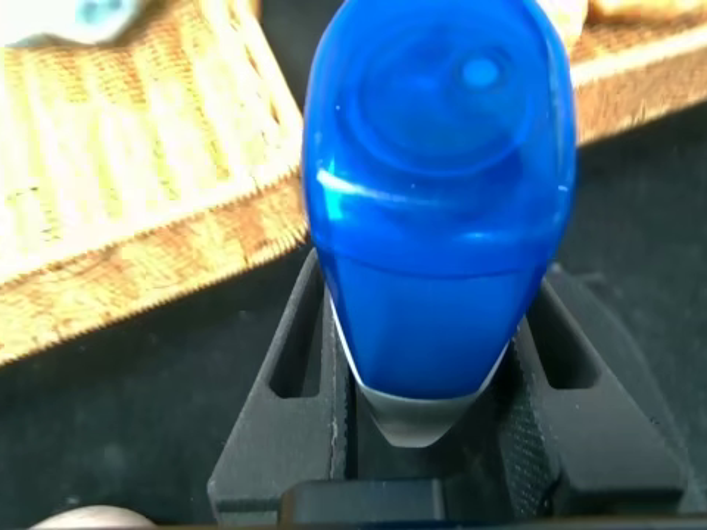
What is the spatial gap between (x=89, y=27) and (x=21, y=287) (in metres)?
0.159

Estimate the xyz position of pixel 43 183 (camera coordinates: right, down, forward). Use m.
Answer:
(-0.163, -0.043, 0.255)

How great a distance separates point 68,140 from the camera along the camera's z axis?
268mm

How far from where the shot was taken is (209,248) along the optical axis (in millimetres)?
220

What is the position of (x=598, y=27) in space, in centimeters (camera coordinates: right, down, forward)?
(16.8, -16.2, 31.5)

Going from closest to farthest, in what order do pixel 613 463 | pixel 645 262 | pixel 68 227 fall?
1. pixel 613 463
2. pixel 68 227
3. pixel 645 262

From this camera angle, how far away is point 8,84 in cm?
27.9

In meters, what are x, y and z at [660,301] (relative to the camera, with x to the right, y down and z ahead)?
(0.171, 0.020, 0.256)

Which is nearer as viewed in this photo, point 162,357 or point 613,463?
point 613,463

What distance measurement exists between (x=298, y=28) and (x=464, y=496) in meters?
0.291

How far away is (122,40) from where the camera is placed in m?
0.298

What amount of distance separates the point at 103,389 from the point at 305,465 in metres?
0.182

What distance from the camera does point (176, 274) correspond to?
0.224 m

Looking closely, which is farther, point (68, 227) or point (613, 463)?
point (68, 227)

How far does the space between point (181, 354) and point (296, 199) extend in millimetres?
90

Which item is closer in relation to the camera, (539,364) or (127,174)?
(539,364)

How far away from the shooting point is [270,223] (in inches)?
9.03

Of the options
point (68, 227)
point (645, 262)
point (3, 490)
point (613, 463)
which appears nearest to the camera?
point (613, 463)

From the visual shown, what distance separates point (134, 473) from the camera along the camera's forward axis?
7.95 inches

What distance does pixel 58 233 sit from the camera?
24.4 centimetres

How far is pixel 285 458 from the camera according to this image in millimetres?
73

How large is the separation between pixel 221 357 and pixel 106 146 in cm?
13.9

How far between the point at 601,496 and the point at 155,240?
177 millimetres
